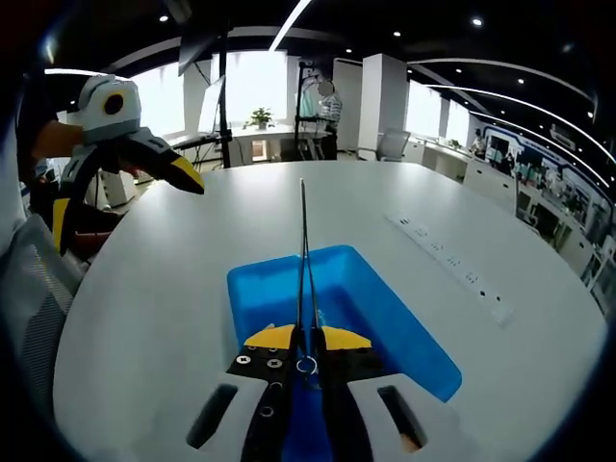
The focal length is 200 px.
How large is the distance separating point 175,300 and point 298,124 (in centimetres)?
183.3

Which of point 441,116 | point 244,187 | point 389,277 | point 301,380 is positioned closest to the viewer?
point 301,380

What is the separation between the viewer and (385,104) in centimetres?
319.1

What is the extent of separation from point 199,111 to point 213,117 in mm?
3763

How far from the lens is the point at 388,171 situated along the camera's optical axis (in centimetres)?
67.6

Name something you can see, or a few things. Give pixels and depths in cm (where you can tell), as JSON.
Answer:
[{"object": "tweezers", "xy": [303, 251]}, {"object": "container", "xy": [385, 327], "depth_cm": 15.3}]

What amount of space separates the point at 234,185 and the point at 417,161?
9.338 ft

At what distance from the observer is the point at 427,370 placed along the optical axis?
0.10 meters

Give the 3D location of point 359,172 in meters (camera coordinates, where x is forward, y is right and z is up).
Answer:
(0.626, 0.163, 0.204)

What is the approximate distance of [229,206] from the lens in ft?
1.26

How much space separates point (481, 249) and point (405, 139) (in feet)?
7.28

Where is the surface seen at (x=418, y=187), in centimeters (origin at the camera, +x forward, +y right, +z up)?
(55.6, 33.9, 15.0)

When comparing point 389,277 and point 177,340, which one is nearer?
point 177,340

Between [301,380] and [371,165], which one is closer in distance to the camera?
[301,380]

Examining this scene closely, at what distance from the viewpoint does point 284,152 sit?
2.55 meters

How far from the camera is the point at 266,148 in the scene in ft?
11.54

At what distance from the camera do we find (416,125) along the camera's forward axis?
12.809ft

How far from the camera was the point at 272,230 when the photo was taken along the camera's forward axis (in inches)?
12.40
